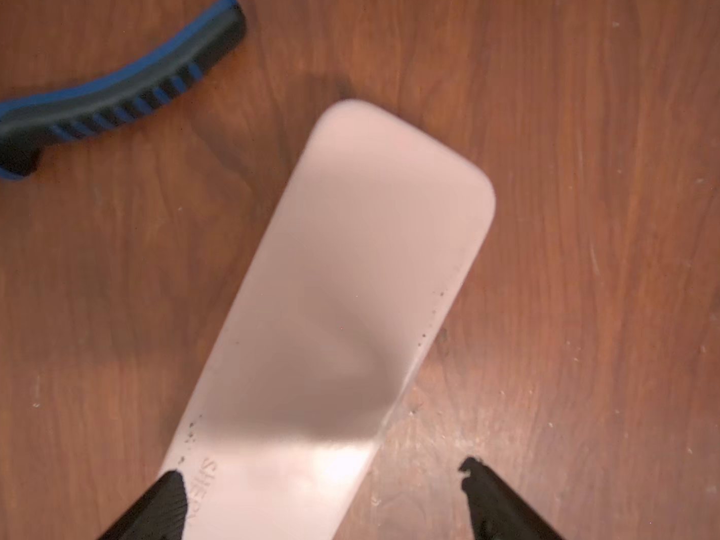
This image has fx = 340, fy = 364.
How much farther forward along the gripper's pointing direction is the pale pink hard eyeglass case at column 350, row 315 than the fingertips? 1.5 inches
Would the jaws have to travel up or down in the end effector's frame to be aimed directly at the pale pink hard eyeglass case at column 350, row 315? up
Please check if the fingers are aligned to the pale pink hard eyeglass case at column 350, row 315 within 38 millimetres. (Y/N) Y
